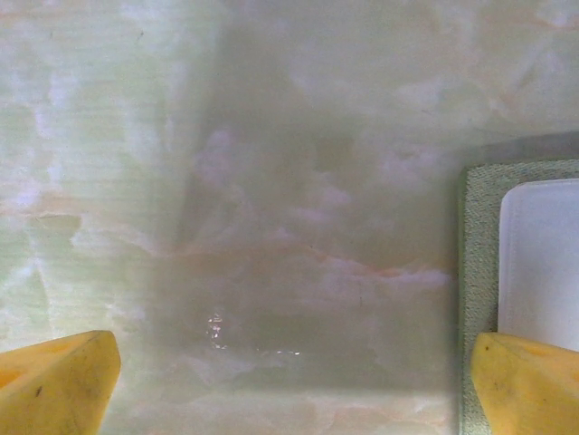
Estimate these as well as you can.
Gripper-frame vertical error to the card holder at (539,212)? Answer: 0.029 m up.
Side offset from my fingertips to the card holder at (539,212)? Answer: 0.064 m right.
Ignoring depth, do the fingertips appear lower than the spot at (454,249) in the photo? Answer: Yes.
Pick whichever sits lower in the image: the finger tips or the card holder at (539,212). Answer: The finger tips.
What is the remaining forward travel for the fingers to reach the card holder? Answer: 0.013 m.
